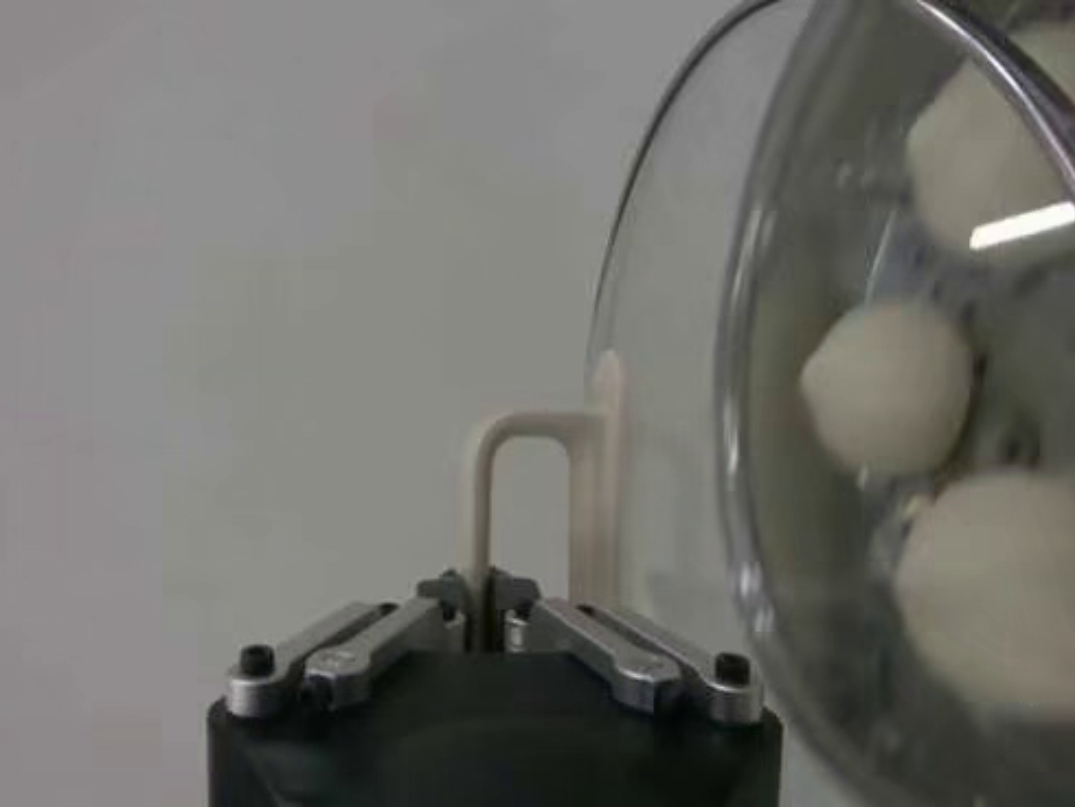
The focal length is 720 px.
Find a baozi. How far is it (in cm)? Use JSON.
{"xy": [883, 387], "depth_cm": 29.5}
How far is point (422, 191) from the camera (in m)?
0.53
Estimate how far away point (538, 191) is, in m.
0.53
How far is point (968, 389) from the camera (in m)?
0.29
